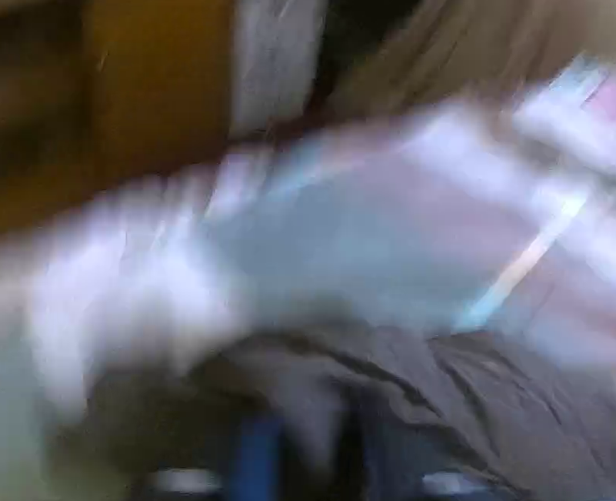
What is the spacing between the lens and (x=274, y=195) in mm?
308

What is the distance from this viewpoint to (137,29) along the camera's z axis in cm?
73.6

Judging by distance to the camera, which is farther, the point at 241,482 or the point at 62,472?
the point at 62,472

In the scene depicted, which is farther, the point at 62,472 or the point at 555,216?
the point at 555,216

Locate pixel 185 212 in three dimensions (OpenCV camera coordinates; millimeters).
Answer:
(-76, -24, 286)

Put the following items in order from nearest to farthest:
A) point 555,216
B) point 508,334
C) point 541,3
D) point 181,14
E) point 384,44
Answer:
point 508,334
point 555,216
point 181,14
point 541,3
point 384,44

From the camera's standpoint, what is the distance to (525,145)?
0.407m

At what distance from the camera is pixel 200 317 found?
0.766 feet

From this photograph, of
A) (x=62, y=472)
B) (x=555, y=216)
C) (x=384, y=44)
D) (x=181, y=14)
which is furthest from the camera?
(x=384, y=44)

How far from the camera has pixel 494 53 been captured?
1090mm

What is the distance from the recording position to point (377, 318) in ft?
0.818

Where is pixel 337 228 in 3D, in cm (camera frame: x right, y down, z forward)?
(1.8, -1.4, 29.4)

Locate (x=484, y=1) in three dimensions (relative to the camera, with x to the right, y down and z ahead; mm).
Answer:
(452, -651, 1042)

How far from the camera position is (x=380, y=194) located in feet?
1.060

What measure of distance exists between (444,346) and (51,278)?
0.695ft

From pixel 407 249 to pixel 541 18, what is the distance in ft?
3.603

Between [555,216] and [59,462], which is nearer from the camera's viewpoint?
[59,462]

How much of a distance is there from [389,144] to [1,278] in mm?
298

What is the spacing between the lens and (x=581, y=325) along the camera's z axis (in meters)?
0.264

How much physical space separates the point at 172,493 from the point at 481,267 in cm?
25.5

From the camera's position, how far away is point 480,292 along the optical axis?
10.73 inches

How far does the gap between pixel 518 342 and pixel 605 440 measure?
7.7cm

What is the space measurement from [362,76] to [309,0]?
1.132ft
